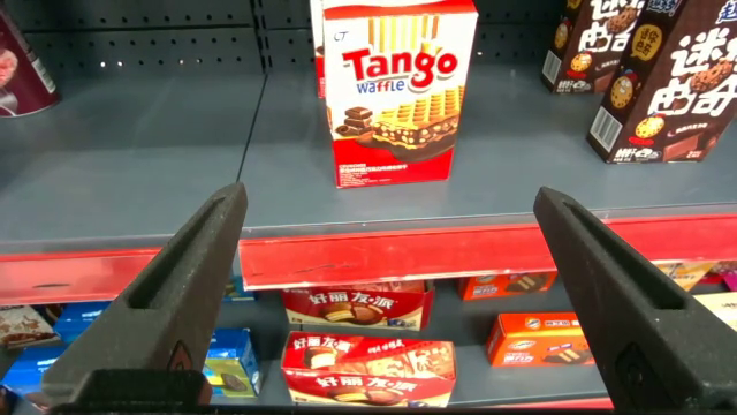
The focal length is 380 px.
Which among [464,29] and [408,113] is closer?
[464,29]

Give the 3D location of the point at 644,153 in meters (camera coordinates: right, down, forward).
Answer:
(0.241, -0.047, 0.320)

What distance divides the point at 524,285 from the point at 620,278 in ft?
2.10

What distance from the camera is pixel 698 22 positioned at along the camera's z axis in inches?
9.87

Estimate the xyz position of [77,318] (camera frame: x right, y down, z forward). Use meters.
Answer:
(-0.409, 0.157, 0.527)

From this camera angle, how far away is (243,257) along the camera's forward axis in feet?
0.91

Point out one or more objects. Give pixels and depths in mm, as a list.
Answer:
- wafer box [395, 87]: 260 mm

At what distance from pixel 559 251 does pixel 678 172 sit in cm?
30.0

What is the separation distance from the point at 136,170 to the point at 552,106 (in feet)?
1.38

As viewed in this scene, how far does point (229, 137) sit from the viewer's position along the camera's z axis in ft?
1.21

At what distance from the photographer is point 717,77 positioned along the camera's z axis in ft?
0.91

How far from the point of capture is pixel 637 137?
0.31m

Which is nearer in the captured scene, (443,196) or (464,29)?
(464,29)

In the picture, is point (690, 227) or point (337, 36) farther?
point (690, 227)

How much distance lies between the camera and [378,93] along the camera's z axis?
0.26 meters

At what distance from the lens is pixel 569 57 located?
398mm

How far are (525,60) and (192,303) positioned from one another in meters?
0.53

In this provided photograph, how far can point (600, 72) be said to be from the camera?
0.41 m
